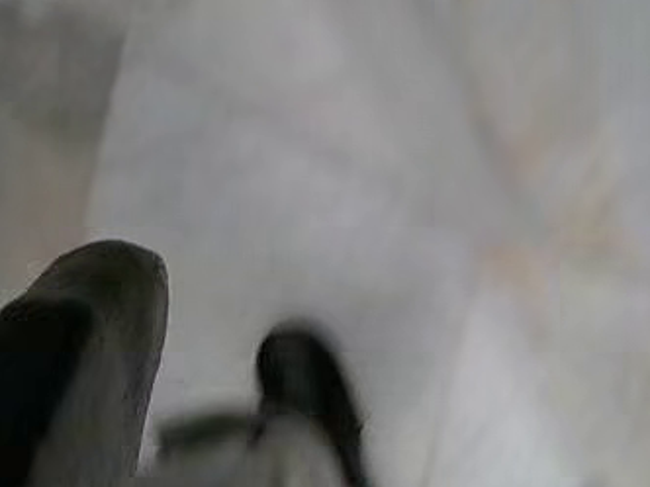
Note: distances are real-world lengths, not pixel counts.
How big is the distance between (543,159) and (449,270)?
0.117 m

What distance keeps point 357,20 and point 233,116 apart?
0.128 metres

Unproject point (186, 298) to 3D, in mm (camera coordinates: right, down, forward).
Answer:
(-117, 46, 672)

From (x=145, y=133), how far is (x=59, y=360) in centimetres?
61.4

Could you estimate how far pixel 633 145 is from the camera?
2.041ft

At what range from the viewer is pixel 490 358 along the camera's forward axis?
0.652 metres

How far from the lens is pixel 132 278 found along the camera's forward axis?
8.9 cm

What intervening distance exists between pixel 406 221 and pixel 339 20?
173mm

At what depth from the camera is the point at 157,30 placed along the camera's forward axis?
25.55 inches

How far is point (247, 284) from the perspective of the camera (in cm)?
66.5

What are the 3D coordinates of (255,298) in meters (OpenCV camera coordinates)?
(-0.058, 0.045, 0.665)

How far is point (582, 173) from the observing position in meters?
0.628

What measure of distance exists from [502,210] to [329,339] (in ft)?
0.577

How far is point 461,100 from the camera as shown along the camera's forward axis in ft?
2.071

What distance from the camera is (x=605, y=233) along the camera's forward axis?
0.632m

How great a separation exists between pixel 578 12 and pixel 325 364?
0.344 meters

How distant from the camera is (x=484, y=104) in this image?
0.630 metres

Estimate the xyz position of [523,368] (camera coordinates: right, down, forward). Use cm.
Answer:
(16.1, 10.0, 65.0)
